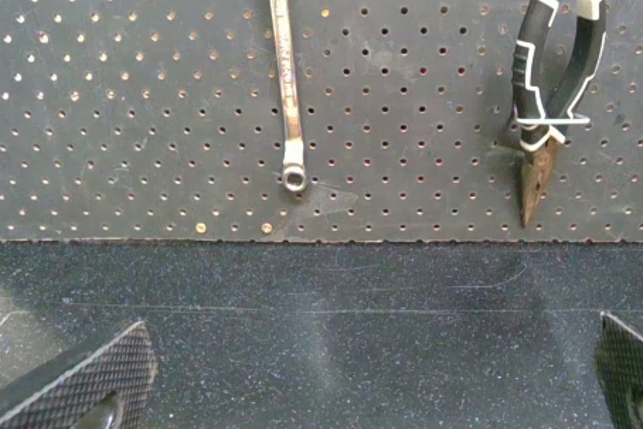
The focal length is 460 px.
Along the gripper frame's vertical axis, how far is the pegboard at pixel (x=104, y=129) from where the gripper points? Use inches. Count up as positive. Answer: -1.8
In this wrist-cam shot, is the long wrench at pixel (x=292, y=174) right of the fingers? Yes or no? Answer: No.
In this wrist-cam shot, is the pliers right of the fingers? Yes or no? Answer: Yes.
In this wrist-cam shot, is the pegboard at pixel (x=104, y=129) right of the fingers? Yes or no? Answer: No.
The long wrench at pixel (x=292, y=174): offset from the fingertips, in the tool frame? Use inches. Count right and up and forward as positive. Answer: (-2.7, -3.1, 9.1)
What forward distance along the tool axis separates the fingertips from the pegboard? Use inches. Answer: 9.2
